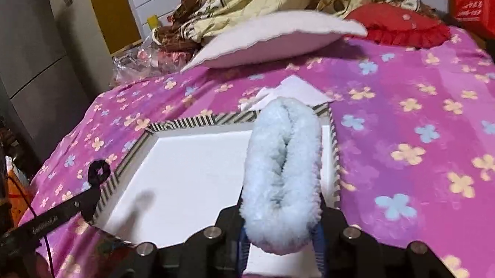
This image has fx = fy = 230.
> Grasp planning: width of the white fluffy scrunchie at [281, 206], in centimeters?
3.2 cm
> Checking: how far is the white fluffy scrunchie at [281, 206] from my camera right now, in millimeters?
86 mm
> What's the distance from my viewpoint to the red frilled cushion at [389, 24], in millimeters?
515 mm
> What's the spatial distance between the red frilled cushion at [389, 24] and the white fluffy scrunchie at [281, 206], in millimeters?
622 mm
